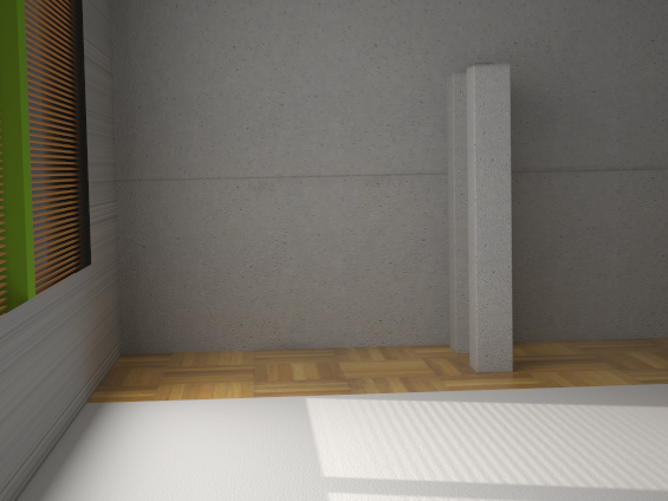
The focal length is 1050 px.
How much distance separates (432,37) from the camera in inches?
257

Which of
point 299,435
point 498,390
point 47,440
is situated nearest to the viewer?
point 47,440

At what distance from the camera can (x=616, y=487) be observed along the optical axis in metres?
3.69

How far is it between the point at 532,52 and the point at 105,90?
2.66 meters

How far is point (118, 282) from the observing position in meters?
6.48

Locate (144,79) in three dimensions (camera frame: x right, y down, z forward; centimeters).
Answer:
(-117, -106, 642)

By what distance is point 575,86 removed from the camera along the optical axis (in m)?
6.64

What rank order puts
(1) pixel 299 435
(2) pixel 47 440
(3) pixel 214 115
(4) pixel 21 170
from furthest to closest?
(3) pixel 214 115 > (1) pixel 299 435 > (2) pixel 47 440 > (4) pixel 21 170

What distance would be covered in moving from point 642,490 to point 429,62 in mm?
3564

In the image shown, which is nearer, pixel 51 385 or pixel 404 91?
pixel 51 385

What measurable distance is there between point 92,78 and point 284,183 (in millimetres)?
1455

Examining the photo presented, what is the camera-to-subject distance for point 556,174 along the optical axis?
21.9 ft

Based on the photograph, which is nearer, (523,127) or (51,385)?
(51,385)

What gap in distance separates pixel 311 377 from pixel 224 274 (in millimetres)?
1150

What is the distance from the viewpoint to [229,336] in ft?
21.6

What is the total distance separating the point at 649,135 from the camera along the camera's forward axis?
6.70m

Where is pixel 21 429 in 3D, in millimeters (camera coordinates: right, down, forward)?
(-1122, 643, 3744)

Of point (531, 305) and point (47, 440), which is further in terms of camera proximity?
point (531, 305)

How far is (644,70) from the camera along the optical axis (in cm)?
666

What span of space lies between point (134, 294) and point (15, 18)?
2933 mm

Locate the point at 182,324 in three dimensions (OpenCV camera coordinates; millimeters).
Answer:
(-952, 464, 6560)

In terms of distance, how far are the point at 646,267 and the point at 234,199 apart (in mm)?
2673

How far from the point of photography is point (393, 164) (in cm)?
658
